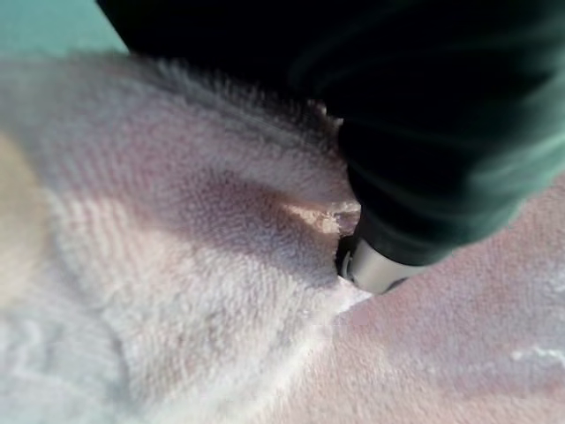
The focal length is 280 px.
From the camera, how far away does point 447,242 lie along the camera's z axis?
0.072 m

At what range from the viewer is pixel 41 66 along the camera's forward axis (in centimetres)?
9.4

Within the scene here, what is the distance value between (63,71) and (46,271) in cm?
7.3

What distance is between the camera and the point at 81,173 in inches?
4.06

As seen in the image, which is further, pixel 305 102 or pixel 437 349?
pixel 437 349

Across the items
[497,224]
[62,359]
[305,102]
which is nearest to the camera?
[497,224]

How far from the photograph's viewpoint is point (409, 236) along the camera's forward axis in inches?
2.91

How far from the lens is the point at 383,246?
81mm

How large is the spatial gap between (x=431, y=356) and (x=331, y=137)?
0.113 meters

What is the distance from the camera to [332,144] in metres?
0.100

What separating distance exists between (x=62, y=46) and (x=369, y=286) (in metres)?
0.179

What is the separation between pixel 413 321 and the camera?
0.433ft

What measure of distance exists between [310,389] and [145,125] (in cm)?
12.9

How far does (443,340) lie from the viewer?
0.442 ft

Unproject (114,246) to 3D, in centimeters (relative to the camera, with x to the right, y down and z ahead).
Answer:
(-6.8, 0.8, 10.8)

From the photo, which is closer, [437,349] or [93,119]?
[93,119]

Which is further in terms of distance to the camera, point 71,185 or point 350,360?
point 350,360

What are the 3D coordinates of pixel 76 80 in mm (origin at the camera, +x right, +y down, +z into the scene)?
(-72, -50, 95)

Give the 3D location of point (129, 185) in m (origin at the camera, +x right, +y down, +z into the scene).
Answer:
(-0.061, -0.016, 0.108)

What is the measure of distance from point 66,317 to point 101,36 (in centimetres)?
13.2

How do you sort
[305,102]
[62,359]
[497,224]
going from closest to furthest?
[497,224]
[305,102]
[62,359]

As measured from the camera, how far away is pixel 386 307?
0.427ft

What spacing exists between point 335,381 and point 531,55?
0.435ft
